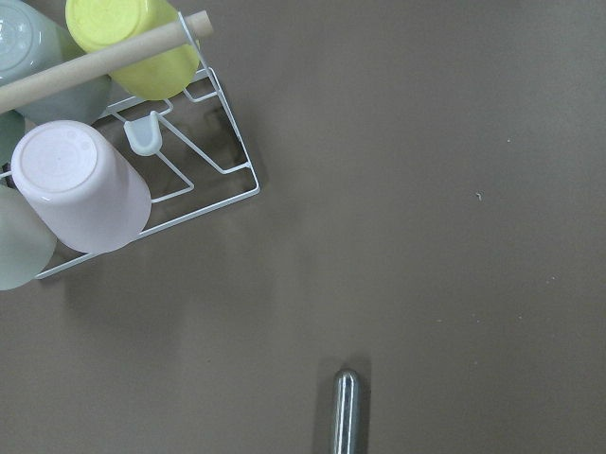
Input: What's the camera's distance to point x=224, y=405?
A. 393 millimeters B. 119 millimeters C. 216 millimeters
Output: A.
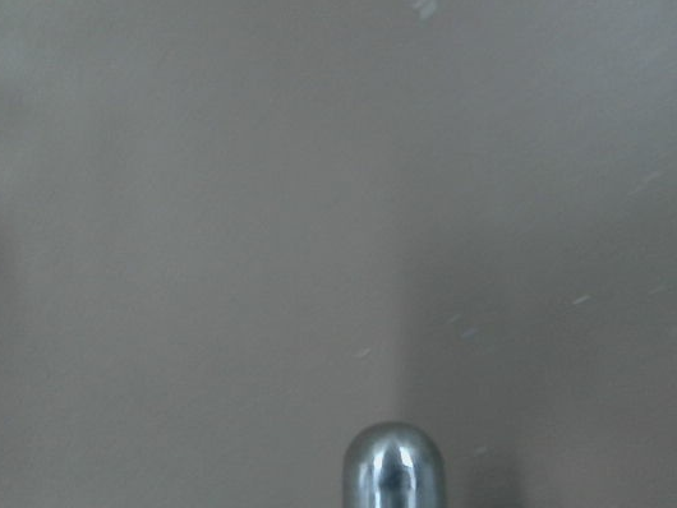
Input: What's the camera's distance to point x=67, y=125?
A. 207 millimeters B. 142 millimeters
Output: A.
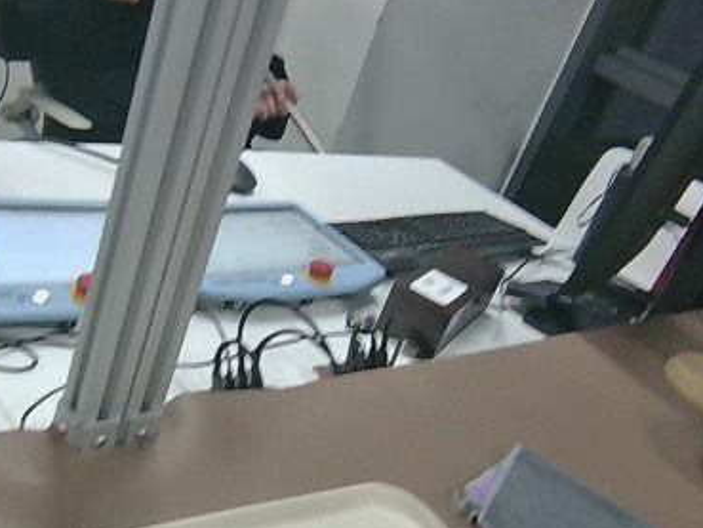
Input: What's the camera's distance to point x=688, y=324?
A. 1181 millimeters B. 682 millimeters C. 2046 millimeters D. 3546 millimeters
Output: A.
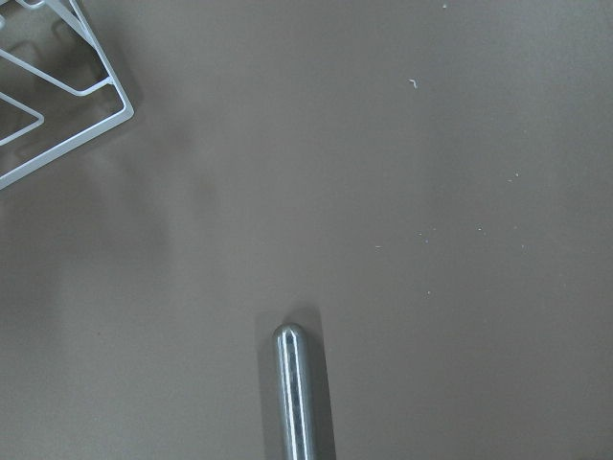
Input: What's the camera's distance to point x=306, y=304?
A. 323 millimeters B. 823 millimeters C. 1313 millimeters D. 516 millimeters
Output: A.
